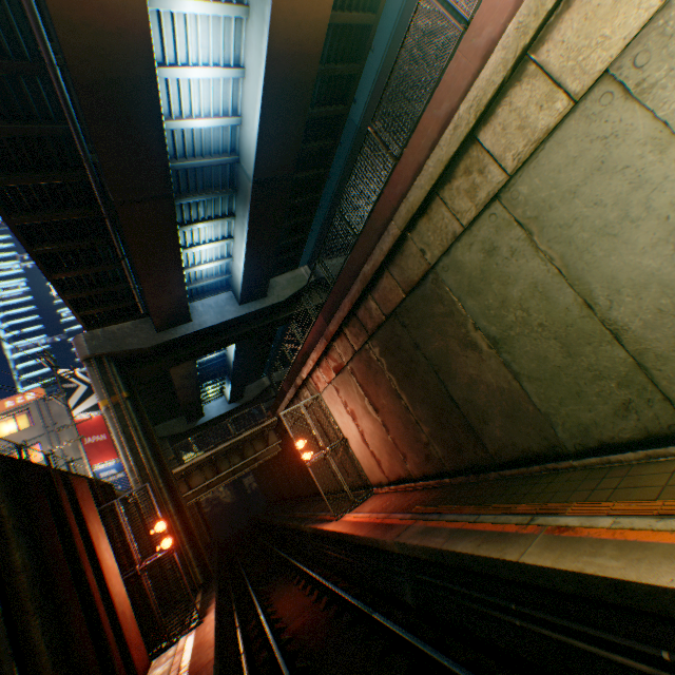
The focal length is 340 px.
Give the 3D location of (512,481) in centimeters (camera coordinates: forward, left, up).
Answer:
(743, -384, -317)

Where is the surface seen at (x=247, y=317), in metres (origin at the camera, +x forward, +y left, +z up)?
(24.14, 6.45, 1.40)

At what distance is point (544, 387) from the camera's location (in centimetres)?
645

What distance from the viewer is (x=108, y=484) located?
13516mm

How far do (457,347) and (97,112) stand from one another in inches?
467

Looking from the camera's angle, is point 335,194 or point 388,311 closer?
point 388,311

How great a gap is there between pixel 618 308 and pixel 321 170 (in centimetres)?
1737

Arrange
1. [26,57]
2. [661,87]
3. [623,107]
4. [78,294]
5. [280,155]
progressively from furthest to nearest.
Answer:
[78,294] → [280,155] → [26,57] → [623,107] → [661,87]

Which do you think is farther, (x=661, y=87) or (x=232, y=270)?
(x=232, y=270)

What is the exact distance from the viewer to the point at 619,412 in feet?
18.1

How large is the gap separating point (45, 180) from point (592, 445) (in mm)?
17440

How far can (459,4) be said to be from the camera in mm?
5492

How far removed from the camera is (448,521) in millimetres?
7402

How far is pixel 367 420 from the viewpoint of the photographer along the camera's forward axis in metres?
13.0

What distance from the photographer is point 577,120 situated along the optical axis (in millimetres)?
4629

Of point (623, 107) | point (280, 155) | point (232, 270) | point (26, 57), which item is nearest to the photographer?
point (623, 107)

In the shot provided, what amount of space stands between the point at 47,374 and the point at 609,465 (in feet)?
226

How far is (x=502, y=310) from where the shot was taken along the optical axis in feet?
21.7

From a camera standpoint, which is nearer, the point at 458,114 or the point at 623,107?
the point at 623,107

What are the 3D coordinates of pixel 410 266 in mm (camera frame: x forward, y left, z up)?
(8117, -1763, 1712)

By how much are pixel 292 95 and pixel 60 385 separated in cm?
2049

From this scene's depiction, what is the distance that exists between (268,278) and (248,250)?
13.0 ft

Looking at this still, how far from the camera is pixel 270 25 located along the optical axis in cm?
1005
